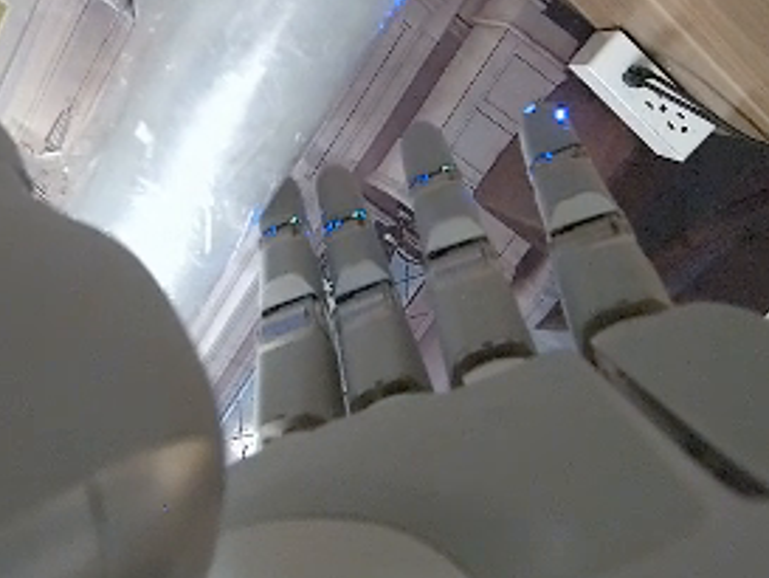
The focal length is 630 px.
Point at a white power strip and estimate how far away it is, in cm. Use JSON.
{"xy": [607, 57], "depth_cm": 63.9}
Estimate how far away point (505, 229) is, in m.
0.762
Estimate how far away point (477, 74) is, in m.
0.727
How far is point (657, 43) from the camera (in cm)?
59.1
